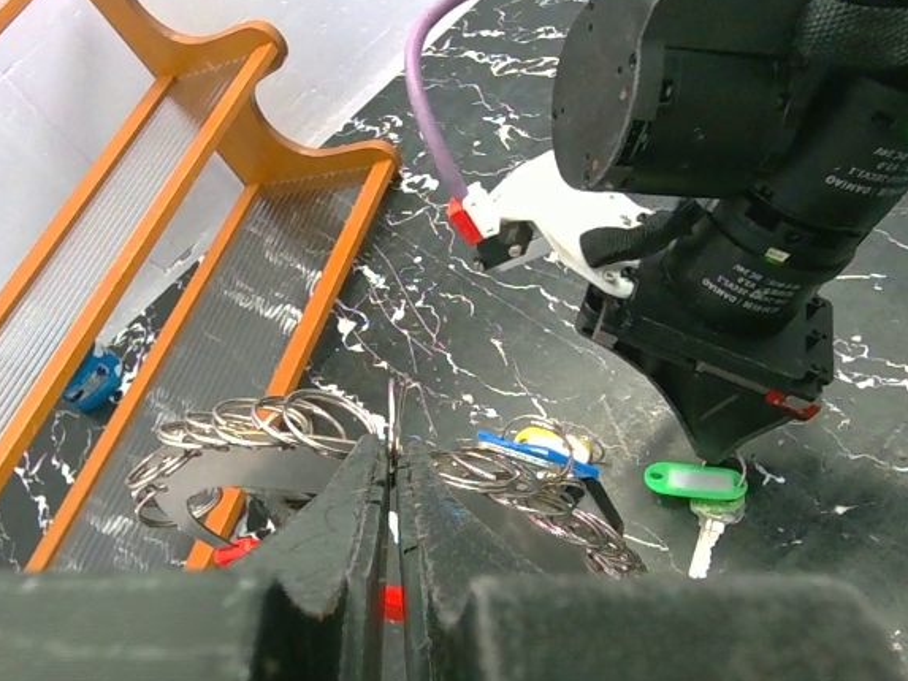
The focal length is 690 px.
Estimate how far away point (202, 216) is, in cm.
69.6
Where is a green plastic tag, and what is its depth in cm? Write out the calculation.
Pixel: (683, 480)
Opposite edges: (645, 476), (745, 486)
Apparent size = √((745 - 645)² + (486 - 476)²) = 100 px
True size ≈ 4.8 cm
Distance = focal length × true size / apparent size = 690 × 4.8 / 100 = 33.1 cm
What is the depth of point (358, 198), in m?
0.610
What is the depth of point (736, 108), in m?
0.186
